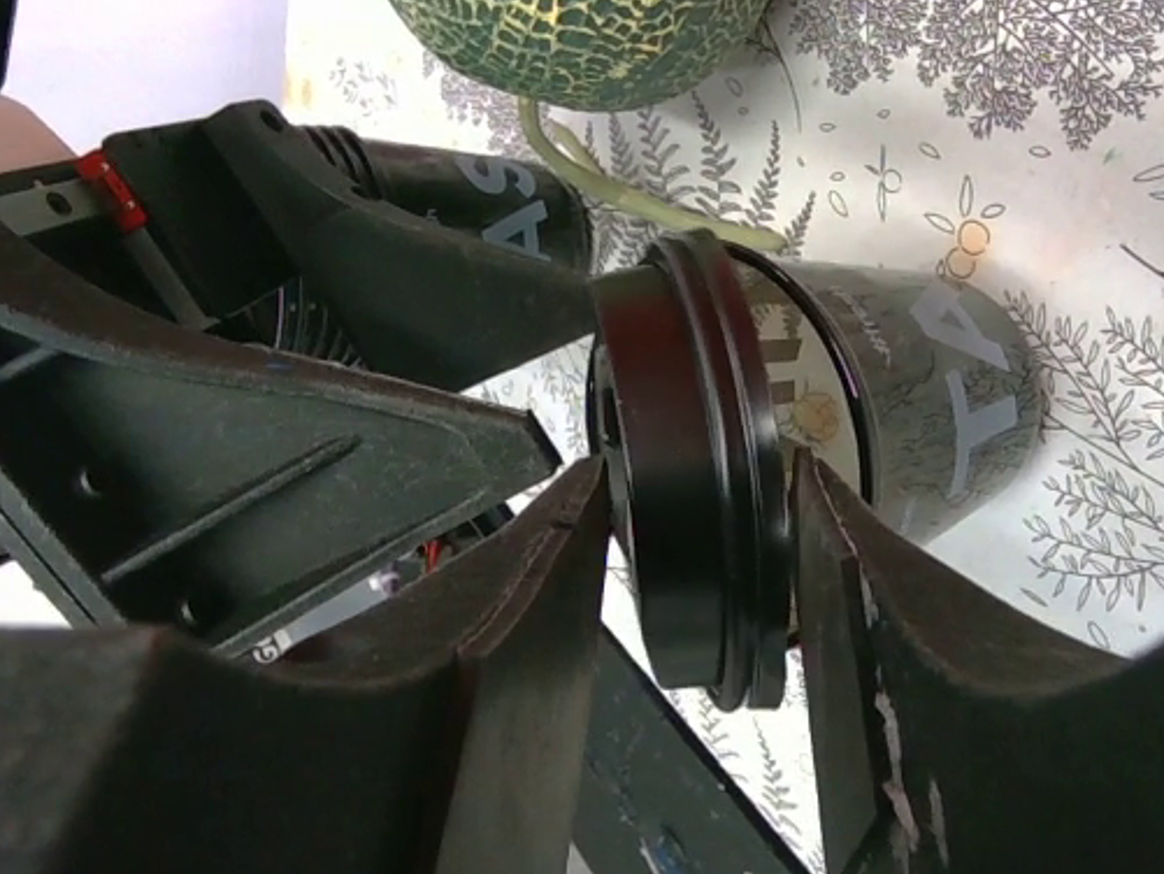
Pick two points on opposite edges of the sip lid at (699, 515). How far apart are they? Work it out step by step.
True size ≈ 8.0 cm
Opposite edges: (648, 251), (736, 707)
Size in pixels = √((736 − 648)² + (707 − 251)²) = 464 px
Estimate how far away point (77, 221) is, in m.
0.202
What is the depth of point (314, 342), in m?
0.258
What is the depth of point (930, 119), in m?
0.252
